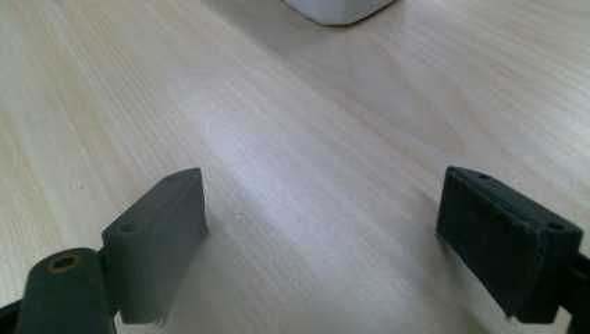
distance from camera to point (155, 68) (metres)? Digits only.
0.142
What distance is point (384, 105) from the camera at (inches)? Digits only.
5.0
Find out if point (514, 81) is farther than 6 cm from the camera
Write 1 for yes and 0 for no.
1
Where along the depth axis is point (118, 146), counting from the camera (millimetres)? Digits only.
121
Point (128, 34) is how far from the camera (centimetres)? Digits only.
15.4
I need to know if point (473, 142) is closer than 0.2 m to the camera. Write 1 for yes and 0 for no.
1
